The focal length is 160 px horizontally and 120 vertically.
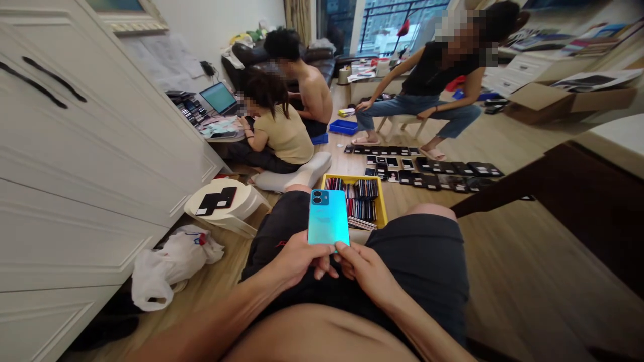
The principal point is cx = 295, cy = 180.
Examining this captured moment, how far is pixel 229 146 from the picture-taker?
1.006m

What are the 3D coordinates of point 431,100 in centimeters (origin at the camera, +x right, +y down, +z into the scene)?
(96.6, -75.9, 111.7)

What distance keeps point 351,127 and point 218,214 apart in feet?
5.260

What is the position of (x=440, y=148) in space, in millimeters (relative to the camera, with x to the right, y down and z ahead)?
(1218, -365, 1320)

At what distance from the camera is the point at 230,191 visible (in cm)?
77.3

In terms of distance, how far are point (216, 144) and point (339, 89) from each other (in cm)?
268.9

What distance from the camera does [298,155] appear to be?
3.268ft

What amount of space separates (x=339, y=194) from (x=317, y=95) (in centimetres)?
107.3

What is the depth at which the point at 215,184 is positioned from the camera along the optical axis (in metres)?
0.838

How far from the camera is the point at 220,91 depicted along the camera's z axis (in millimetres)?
1304

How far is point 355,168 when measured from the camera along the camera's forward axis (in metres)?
1.286

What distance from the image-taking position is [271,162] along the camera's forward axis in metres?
1.032

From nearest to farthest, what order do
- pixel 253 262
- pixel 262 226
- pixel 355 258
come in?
1. pixel 355 258
2. pixel 253 262
3. pixel 262 226

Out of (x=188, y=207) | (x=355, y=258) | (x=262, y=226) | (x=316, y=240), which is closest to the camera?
(x=355, y=258)

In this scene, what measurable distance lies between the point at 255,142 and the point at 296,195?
62.7cm

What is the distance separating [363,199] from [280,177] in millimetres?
579

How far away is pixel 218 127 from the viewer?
111.9 centimetres

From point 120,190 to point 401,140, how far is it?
2.022 meters

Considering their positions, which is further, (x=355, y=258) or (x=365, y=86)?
(x=365, y=86)

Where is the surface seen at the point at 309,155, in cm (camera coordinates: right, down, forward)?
(9.5, -23.5, 107.3)

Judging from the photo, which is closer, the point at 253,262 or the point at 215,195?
the point at 253,262

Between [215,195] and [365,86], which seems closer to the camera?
[215,195]

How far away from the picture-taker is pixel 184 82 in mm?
1145
